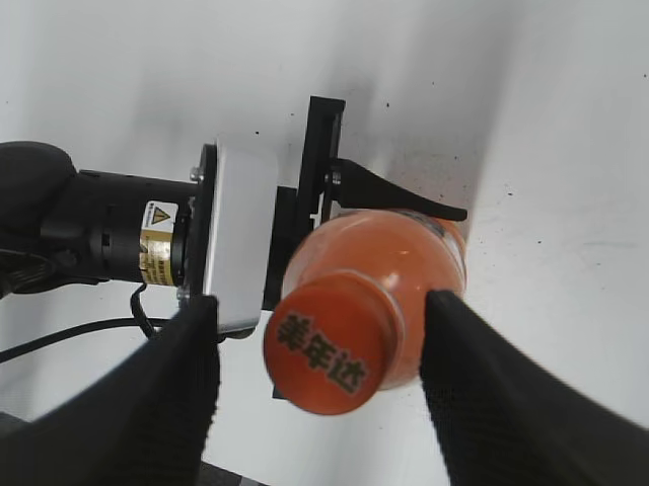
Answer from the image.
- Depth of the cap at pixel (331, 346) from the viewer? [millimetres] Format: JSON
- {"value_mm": 105}
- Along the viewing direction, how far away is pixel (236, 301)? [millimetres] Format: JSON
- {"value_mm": 175}
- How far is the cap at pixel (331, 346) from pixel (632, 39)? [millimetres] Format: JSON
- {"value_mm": 290}
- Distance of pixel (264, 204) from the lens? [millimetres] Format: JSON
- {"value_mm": 175}
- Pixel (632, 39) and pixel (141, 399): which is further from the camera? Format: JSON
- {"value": "pixel (632, 39)"}
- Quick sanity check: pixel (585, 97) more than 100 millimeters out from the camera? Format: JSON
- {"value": true}
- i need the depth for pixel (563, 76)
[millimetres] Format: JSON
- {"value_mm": 304}
